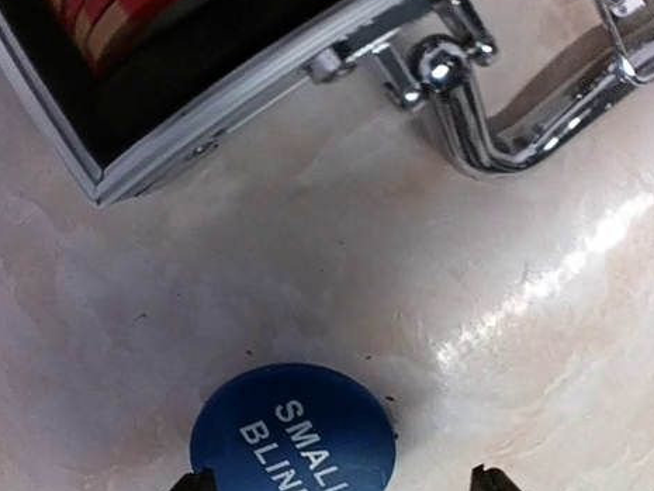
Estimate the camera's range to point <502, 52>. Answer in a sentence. The picture puts point <502, 52> at a depth of 9.6 cm.
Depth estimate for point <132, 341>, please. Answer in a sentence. Measured from the camera, point <132, 341> is 10.5 cm away.
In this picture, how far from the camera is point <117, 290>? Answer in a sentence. From where the picture was taken, point <117, 290> is about 10.3 cm away.
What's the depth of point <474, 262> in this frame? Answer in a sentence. Relative to the camera, point <474, 262> sits at a depth of 10.5 cm.
